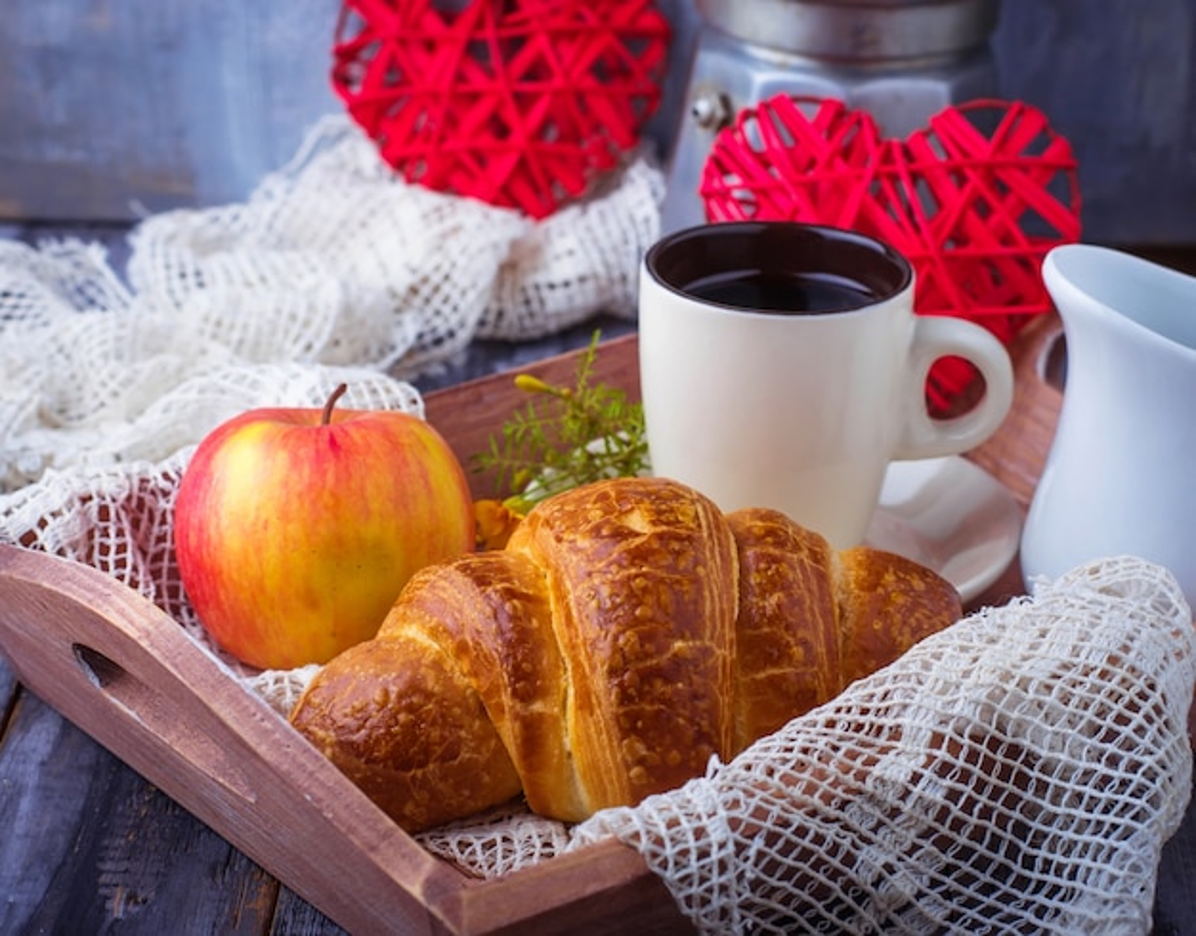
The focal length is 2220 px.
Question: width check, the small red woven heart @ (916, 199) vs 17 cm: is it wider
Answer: no

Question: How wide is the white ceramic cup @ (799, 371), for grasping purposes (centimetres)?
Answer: 9.0 cm

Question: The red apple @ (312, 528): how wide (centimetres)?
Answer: 7.0 cm

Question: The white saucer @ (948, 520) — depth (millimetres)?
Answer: 574 mm

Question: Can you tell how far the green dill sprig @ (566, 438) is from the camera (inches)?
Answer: 23.0 in

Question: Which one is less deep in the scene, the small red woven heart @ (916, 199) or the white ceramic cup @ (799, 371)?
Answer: the white ceramic cup

